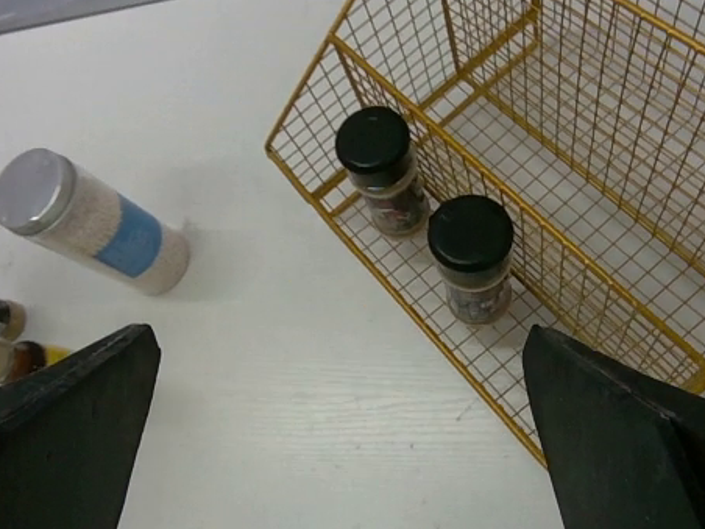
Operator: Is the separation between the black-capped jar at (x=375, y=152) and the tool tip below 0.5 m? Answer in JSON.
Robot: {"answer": true}
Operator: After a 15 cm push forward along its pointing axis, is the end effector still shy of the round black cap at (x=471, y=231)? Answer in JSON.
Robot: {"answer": false}
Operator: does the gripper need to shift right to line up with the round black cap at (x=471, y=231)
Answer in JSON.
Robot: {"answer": true}
